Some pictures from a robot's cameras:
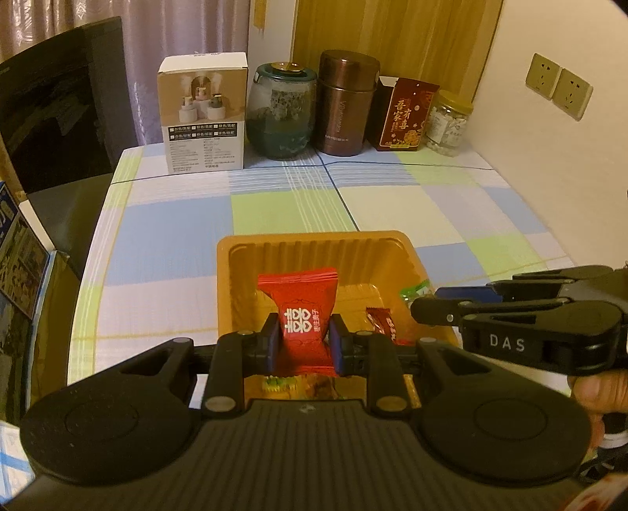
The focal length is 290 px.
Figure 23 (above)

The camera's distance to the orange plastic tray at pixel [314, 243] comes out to 0.305 meters.
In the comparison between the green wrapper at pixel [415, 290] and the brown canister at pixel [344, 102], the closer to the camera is the green wrapper.
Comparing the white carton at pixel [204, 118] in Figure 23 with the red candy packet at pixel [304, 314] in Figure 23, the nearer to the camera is the red candy packet.
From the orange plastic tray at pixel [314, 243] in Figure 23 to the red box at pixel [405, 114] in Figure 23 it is 0.385 meters.
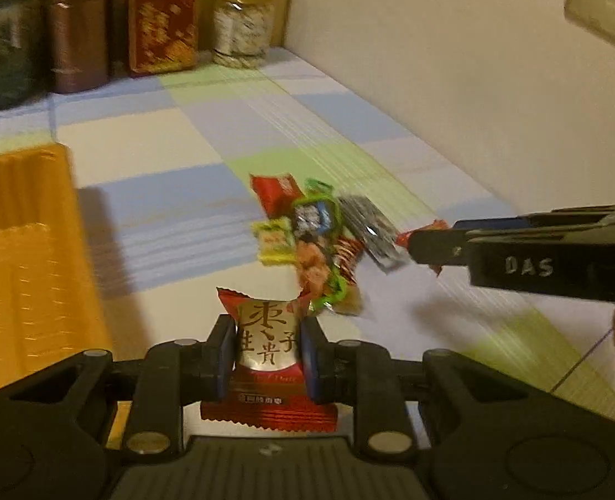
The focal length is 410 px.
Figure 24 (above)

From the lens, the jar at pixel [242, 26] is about 0.586 meters away.
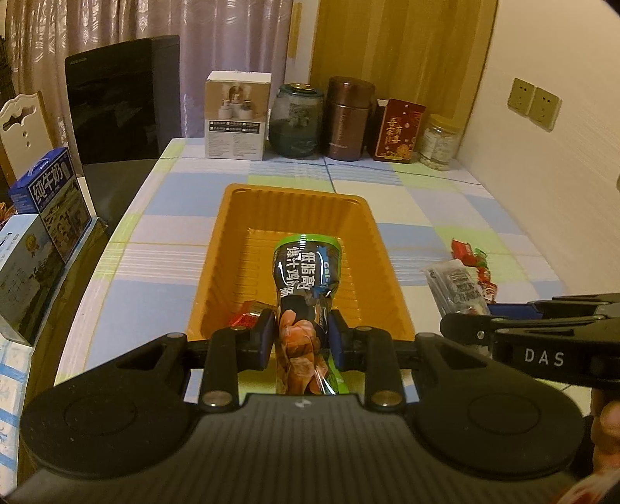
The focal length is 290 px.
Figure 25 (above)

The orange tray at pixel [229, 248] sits 0.350 meters from the camera.
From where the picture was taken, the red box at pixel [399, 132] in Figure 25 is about 0.647 meters away.
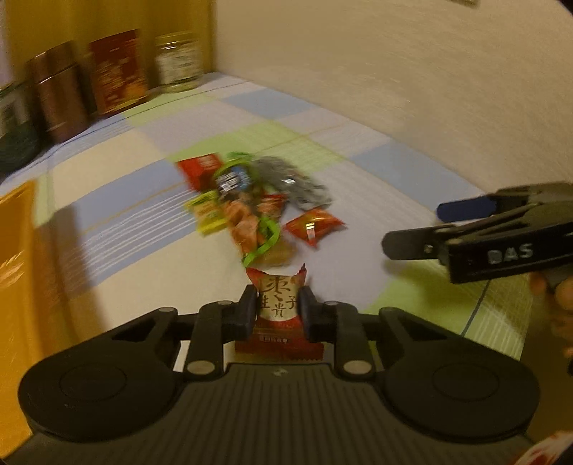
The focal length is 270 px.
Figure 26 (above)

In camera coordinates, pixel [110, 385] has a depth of 0.046 meters.
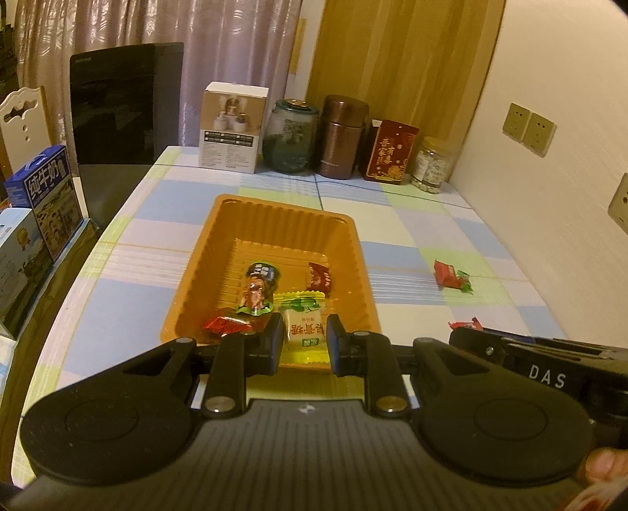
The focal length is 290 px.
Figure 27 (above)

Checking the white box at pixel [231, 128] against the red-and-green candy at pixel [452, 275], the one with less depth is the red-and-green candy.
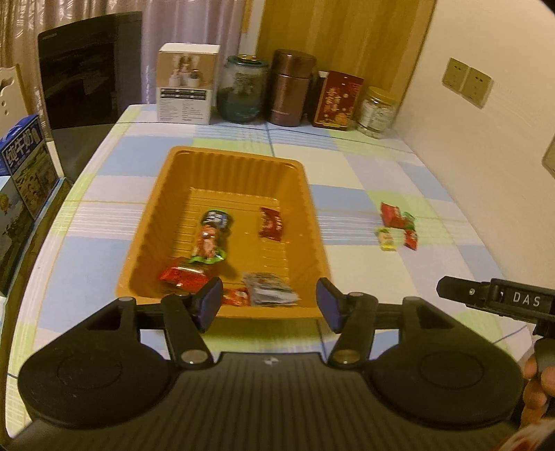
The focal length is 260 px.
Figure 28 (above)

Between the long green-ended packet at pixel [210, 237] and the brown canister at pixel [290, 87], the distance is 0.455 meters.
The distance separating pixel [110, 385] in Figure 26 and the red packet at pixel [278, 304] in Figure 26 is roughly 0.100 meters.
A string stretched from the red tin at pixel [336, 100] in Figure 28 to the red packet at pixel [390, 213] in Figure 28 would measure 0.366 meters.
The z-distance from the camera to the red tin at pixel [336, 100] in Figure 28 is 0.619 meters.
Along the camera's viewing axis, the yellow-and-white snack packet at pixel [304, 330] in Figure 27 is 0.140 meters out.
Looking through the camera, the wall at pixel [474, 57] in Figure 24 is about 0.452 meters away.
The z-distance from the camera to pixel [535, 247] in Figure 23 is 0.440 meters.
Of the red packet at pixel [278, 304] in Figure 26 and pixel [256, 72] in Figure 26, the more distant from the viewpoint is pixel [256, 72] in Figure 26.
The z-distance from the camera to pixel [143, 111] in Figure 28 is 0.588 meters.
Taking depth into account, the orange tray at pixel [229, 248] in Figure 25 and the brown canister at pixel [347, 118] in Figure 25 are 0.437 meters apart.
